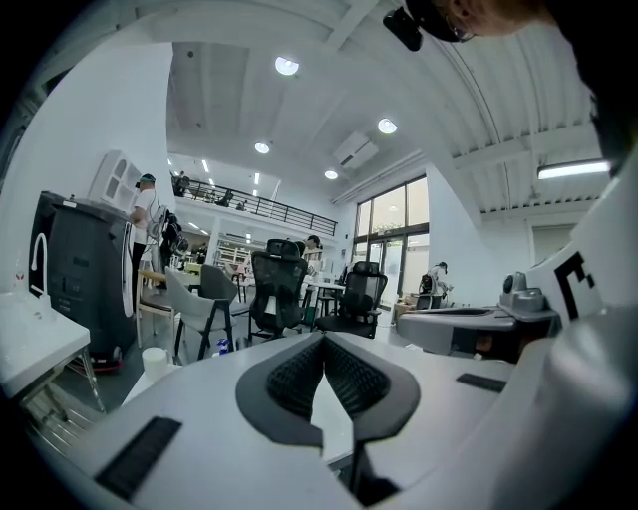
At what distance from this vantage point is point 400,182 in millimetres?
4655

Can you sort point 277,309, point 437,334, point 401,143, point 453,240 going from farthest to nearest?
point 401,143 → point 453,240 → point 277,309 → point 437,334

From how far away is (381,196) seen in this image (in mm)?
5541

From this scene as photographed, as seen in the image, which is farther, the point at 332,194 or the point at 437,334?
the point at 332,194

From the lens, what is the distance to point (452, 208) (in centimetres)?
279.9

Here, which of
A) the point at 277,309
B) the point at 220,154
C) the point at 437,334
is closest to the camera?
the point at 437,334

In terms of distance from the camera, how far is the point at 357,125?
3.79 meters

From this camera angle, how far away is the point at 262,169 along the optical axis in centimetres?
555.4

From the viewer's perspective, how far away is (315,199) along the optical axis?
6.60 m

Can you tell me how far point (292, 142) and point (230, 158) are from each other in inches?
103.33

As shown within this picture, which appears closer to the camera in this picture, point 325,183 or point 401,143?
point 401,143

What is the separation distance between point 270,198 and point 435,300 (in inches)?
273.40

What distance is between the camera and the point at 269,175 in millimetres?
5700

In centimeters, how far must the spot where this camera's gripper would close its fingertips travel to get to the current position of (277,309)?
126.6

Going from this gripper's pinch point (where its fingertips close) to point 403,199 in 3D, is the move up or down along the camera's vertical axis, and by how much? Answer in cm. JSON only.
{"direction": "up", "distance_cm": 198.6}

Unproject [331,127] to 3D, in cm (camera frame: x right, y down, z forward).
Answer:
(35.0, -430.2, 412.3)

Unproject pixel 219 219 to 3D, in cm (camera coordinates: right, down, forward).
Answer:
(-375.9, -138.7, 492.5)

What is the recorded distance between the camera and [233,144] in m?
4.71

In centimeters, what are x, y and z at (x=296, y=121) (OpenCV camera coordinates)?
(-82.0, -458.9, 403.9)

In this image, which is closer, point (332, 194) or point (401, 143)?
point (401, 143)

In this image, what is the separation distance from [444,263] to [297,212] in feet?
18.10

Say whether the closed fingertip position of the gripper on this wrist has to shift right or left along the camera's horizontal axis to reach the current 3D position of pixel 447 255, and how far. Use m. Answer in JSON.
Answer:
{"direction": "right", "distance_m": 2.823}

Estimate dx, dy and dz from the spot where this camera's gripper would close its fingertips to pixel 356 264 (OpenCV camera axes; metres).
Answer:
(0.434, 0.043, 1.740)

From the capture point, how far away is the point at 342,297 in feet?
5.76

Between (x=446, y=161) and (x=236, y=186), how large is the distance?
7438 millimetres

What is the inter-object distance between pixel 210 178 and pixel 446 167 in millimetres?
8168

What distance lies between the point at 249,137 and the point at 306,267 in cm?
649.0
